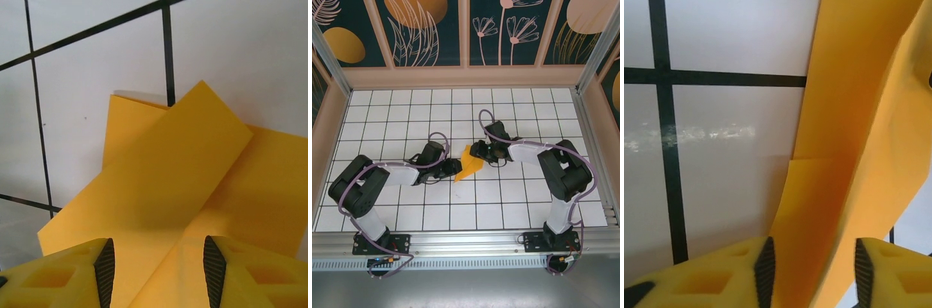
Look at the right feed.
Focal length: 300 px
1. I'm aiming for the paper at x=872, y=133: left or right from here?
Right
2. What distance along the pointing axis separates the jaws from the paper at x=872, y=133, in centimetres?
4 cm
